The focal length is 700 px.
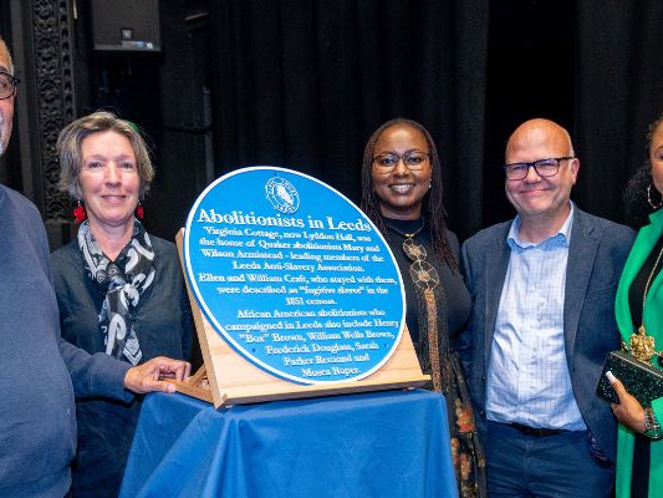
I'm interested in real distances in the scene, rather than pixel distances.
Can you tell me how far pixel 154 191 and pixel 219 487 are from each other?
3.74 m

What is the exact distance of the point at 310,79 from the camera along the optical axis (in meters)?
4.49

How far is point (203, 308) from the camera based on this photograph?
125cm

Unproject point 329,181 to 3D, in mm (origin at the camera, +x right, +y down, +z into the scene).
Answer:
(-17, -427, 4409)

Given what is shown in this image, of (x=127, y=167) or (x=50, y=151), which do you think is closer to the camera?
(x=127, y=167)

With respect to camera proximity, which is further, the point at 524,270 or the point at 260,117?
the point at 260,117

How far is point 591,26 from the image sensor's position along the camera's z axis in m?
3.07

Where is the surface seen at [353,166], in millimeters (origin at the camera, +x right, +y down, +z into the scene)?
(136, -509, 4314)

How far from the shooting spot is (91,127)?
1.93 metres

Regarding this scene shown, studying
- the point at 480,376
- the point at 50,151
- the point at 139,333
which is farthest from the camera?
the point at 50,151

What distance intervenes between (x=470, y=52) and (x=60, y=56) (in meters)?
2.36

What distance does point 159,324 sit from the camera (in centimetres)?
188

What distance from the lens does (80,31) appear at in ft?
13.7

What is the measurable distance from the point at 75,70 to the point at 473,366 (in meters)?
3.06

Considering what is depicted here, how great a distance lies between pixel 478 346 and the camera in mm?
2238

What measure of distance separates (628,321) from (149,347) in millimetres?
1313

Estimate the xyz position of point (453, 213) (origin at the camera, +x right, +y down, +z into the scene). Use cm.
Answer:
(64, -19, 372)

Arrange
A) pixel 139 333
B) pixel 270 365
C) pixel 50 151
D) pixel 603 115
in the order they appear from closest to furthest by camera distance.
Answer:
pixel 270 365 → pixel 139 333 → pixel 603 115 → pixel 50 151

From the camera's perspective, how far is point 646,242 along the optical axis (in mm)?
2057

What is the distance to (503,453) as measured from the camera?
85.0 inches

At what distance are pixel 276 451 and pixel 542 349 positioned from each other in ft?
3.76

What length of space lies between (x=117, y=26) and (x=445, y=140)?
1990 mm

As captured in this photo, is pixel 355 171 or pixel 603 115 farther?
pixel 355 171
